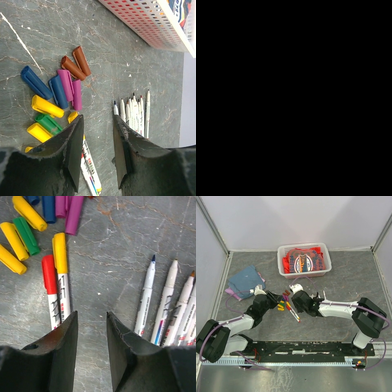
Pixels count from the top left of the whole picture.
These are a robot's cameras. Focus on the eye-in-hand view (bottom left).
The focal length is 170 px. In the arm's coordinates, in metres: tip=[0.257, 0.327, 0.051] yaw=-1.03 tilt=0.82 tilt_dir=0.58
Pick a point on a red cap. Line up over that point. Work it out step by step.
Red cap: pixel (49, 274)
Where the gripper would land: (93, 310)
Offset right in the image ≈ -0.047 m
Offset up in the image ≈ 0.041 m
Image right, in the arm's axes = (cos(yaw), sin(yaw)) = (cos(-1.03), sin(-1.03)) = (0.515, -0.857)
Image up, in the arm's axes = (-sin(yaw), cos(yaw)) = (0.857, 0.515)
Move = offset right × image right + offset up × image up = -0.047 × (0.515, -0.857) + 0.041 × (0.857, 0.515) = (0.011, 0.061) m
Goal = tip + move = (0.257, 0.327) + (0.011, 0.061) = (0.268, 0.388) m
Distance to move = √(0.011² + 0.061²) = 0.062 m
Already lined up (within 0.02 m)? 0.062 ≥ 0.02, so no
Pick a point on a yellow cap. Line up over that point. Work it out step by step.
Yellow cap: pixel (59, 253)
Where the gripper would land: (93, 310)
Offset right in the image ≈ -0.034 m
Offset up in the image ≈ 0.061 m
Image right, in the arm's axes = (cos(yaw), sin(yaw)) = (cos(-1.03), sin(-1.03)) = (0.515, -0.857)
Image up, in the arm's axes = (-sin(yaw), cos(yaw)) = (0.857, 0.515)
Move = offset right × image right + offset up × image up = -0.034 × (0.515, -0.857) + 0.061 × (0.857, 0.515) = (0.035, 0.061) m
Goal = tip + move = (0.257, 0.327) + (0.035, 0.061) = (0.292, 0.388) m
Distance to move = √(0.035² + 0.061²) = 0.070 m
Already lined up (within 0.02 m)? 0.070 ≥ 0.02, so no
